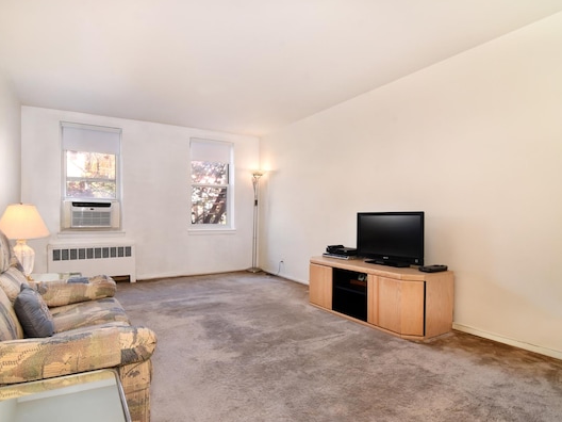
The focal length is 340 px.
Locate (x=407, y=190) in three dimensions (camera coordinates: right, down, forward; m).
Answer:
(1.32, -0.22, 3.67)

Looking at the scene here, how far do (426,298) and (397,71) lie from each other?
7.38ft

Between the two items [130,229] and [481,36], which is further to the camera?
[130,229]

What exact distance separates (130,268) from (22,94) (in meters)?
2.66

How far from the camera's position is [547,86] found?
2690 millimetres

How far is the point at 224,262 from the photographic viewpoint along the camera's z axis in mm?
5994

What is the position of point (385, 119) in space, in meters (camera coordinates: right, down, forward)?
(1.17, -1.02, 3.91)

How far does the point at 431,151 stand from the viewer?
3446 millimetres

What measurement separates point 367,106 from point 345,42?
131cm

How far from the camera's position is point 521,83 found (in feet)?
9.29

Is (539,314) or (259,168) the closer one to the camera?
(539,314)

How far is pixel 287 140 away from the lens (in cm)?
558

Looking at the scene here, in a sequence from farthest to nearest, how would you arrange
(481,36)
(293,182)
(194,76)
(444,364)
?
(293,182), (194,76), (481,36), (444,364)

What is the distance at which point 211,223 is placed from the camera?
5993 millimetres

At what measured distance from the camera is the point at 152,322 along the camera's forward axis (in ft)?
10.4

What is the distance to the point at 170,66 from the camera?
333cm

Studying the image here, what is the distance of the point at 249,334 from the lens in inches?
115

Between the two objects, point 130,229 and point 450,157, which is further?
point 130,229

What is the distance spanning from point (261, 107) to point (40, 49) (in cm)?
250

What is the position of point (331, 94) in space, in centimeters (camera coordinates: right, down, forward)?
(60, -141, 417)

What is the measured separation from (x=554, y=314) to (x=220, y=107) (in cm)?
408

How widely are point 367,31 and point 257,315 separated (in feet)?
9.04

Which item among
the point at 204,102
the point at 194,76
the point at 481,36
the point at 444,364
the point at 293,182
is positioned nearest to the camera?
the point at 444,364
